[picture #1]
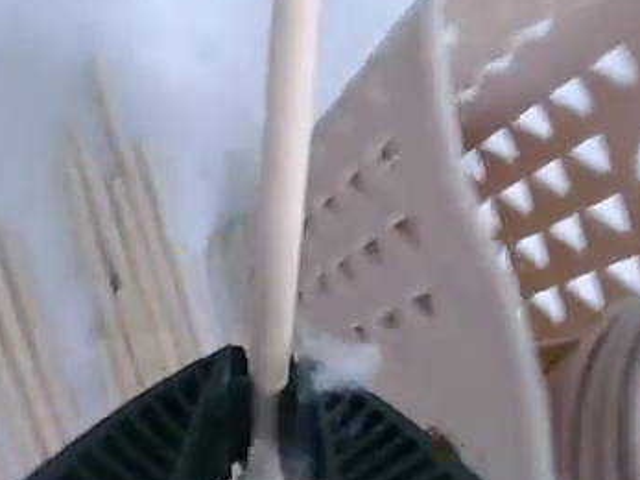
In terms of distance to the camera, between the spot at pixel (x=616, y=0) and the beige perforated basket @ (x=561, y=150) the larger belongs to the beige perforated basket @ (x=561, y=150).
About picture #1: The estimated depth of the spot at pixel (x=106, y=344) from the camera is 0.270 metres.
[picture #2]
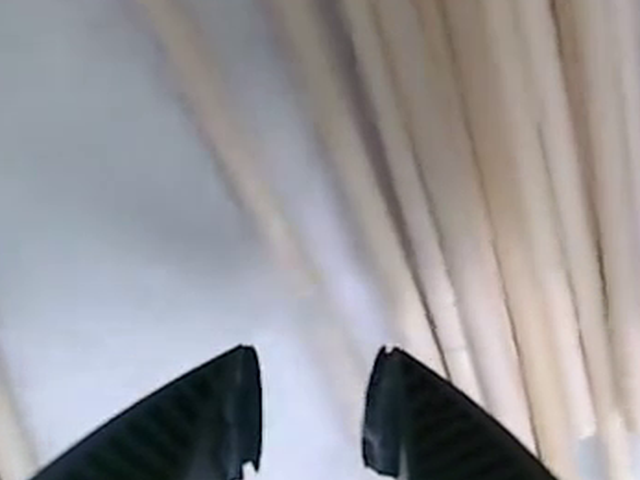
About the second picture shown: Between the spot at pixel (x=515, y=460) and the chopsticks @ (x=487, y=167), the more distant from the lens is the chopsticks @ (x=487, y=167).
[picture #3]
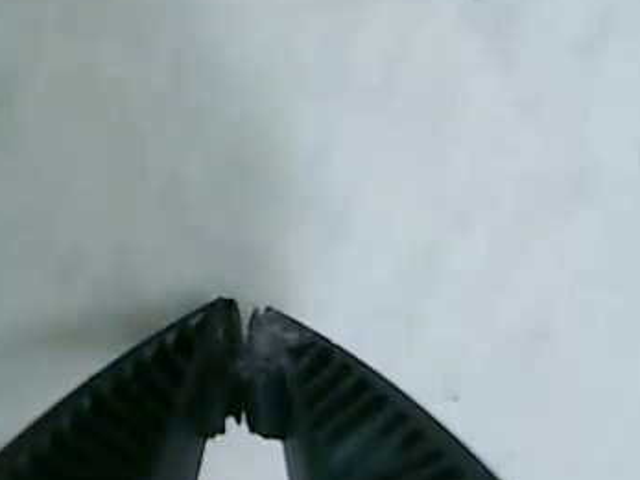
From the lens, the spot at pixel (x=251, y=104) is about 0.137 metres away.
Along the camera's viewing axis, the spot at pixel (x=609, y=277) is 0.161 metres out.
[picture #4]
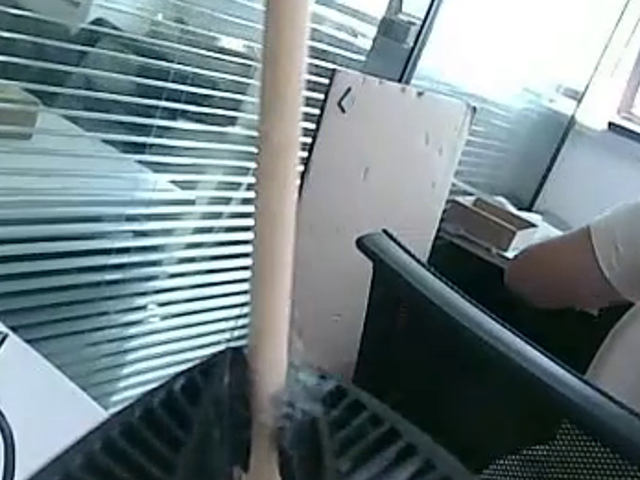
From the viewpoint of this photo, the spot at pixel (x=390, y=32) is 1.225 metres away.
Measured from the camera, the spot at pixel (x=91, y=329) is 1.046 metres away.
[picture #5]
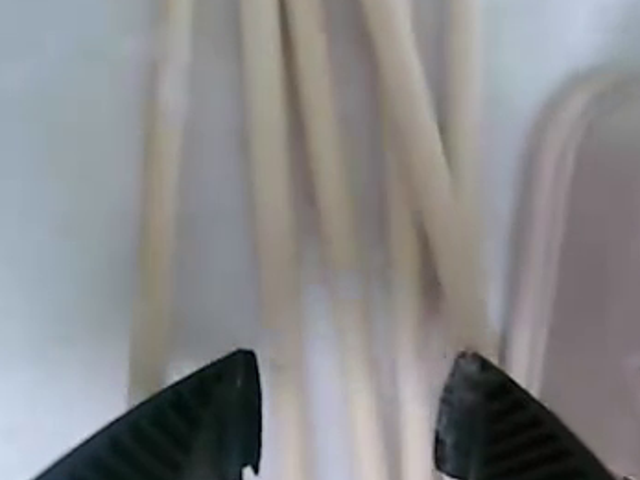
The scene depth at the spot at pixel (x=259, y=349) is 0.148 metres.
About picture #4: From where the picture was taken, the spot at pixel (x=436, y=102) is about 1.281 metres away.
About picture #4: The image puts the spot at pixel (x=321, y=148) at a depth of 1.099 metres.
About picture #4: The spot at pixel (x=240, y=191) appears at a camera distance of 1.133 metres.
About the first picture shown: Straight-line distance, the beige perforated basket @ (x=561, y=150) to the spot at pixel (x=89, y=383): 0.161 metres.
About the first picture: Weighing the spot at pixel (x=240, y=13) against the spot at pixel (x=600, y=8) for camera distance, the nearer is the spot at pixel (x=600, y=8).
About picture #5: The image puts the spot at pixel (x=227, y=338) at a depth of 0.146 metres.
